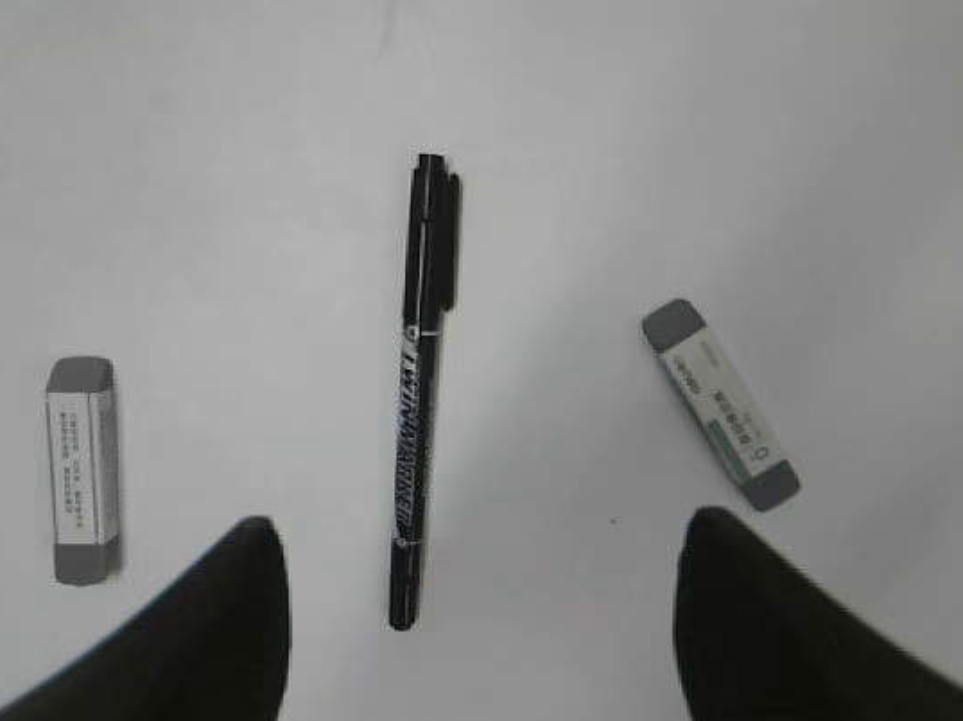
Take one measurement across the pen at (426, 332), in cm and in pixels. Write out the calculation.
True size ≈ 13.8 cm
Endpoints: (408, 629), (438, 156)
Apparent size = √((438 − 408)² + (629 − 156)²) = 474 px
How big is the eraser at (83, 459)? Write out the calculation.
True size ≈ 6.5 cm
Endpoints: (78, 357), (91, 582)
Apparent size = √((91 − 78)² + (582 − 357)²) = 225 px
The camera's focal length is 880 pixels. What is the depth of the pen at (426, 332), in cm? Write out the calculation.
Distance = focal length × true size / apparent size = 880 × 13.8 / 474 = 25.6 cm
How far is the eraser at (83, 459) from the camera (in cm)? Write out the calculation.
Distance = focal length × true size / apparent size = 880 × 6.5 / 225 = 25.4 cm
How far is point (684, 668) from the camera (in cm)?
11.8
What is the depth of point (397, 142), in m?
0.249
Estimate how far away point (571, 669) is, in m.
0.271
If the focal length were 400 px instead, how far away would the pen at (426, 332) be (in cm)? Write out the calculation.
Distance = focal length × true size / apparent size = 400 × 13.8 / 474 = 11.6 cm
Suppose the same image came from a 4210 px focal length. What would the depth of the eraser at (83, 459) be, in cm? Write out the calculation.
Distance = focal length × true size / apparent size = 4210 × 6.5 / 225 = 121.6 cm
